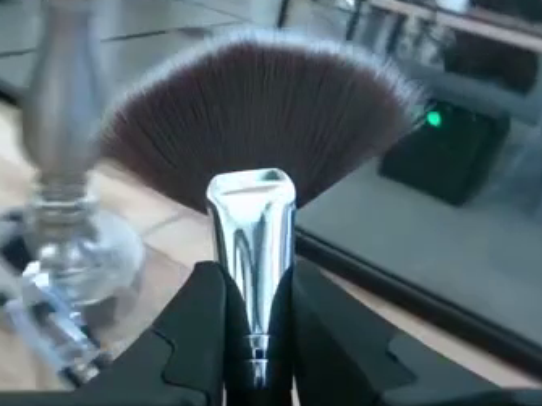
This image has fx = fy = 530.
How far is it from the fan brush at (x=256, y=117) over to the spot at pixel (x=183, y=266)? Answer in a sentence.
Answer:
distance from the fan brush at (x=256, y=117) to the spot at pixel (x=183, y=266) is roughly 36.4 centimetres
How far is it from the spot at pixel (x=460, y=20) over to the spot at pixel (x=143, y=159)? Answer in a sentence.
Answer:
distance from the spot at pixel (x=460, y=20) to the spot at pixel (x=143, y=159) is roughly 286.9 centimetres
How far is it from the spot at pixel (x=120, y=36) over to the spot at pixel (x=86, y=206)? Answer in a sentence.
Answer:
distance from the spot at pixel (x=120, y=36) to the spot at pixel (x=86, y=206) is roughly 377.0 centimetres
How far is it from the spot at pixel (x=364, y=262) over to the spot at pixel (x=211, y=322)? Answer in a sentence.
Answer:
distance from the spot at pixel (x=364, y=262) to the spot at pixel (x=211, y=322) is roughly 43.2 centimetres
